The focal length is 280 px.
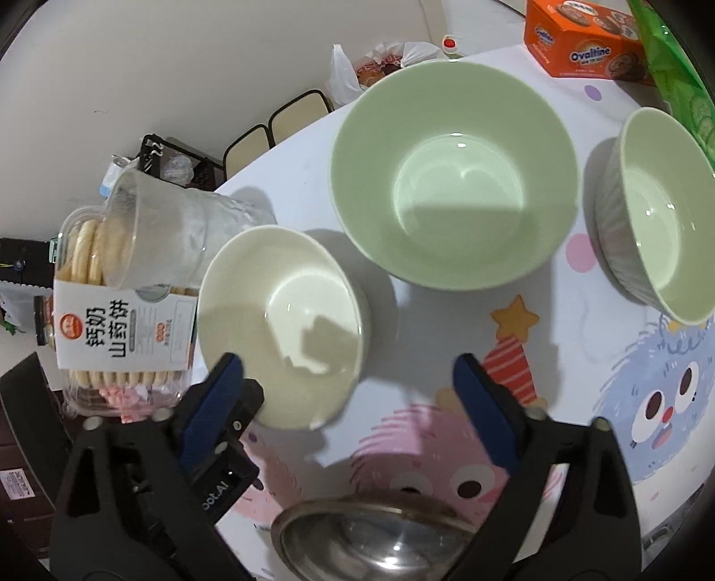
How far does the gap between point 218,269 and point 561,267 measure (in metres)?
0.212

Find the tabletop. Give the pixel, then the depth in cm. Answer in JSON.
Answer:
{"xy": [447, 340], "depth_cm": 15.7}

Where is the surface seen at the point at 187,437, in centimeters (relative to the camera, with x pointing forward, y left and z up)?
(6.4, 4.8, -4.8)

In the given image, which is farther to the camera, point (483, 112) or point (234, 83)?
point (234, 83)

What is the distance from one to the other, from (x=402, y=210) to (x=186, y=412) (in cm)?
15.9

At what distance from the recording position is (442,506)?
13.9 cm

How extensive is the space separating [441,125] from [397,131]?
3.0 centimetres

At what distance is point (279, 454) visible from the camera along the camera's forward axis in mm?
205

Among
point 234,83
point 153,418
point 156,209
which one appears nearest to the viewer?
point 153,418

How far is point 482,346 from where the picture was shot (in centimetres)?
14.8

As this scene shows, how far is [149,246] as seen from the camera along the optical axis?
0.117 meters

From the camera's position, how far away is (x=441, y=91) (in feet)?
0.381

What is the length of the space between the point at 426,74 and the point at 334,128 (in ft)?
0.323

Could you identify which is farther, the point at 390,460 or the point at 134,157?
the point at 134,157

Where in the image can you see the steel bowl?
[376,541]

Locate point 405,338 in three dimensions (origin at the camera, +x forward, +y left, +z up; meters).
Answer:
(0.167, -0.037, -0.036)

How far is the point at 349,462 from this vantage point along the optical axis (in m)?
0.179

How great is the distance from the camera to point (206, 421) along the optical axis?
0.076 m

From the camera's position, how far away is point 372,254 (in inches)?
4.50
